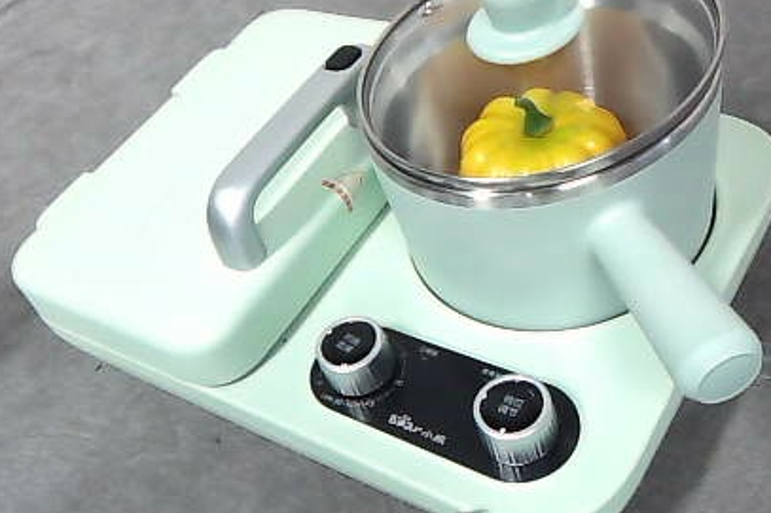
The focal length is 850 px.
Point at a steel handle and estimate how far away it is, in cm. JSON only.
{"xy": [260, 176], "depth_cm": 40.2}
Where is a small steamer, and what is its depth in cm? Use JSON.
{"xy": [540, 241], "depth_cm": 34.0}
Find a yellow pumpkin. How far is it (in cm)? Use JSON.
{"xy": [544, 137], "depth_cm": 39.2}
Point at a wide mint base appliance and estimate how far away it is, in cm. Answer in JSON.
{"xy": [432, 440], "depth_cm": 36.8}
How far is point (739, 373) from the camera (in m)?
0.29
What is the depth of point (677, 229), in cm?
36.4
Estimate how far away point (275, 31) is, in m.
0.54
